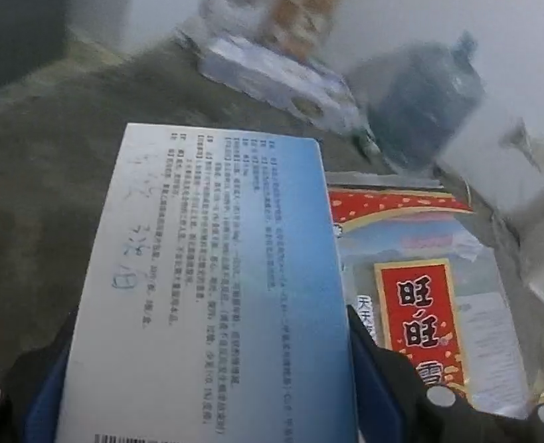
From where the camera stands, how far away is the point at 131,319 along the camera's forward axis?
9.9cm

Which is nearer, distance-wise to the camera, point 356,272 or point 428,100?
point 356,272

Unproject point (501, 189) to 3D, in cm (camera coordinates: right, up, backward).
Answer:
(85.3, 11.2, -134.4)

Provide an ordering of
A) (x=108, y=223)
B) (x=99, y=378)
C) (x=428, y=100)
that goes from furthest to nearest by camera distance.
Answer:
1. (x=428, y=100)
2. (x=108, y=223)
3. (x=99, y=378)

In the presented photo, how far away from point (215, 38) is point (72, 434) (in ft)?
4.170

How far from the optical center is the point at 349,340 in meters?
0.107

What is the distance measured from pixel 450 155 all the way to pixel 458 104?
0.320 m

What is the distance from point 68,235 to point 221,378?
2.352 feet

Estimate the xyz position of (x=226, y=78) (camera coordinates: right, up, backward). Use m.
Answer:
(-0.125, 0.420, -1.160)

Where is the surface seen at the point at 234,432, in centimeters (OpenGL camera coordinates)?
(-0.7, -4.9, -8.7)

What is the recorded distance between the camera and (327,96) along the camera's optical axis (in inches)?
46.55

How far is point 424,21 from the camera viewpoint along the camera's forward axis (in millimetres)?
1122

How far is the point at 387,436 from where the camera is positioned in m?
0.080

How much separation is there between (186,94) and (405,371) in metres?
1.096

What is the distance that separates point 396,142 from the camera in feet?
4.018

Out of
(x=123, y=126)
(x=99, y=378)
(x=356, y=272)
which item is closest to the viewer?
(x=99, y=378)

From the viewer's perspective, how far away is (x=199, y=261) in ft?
0.374

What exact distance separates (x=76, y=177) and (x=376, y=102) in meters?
0.940

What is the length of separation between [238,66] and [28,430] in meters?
1.172

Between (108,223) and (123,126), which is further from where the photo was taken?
(123,126)

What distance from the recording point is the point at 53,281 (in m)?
0.646

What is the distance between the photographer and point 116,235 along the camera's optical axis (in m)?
0.114

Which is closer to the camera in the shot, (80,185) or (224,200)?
(224,200)
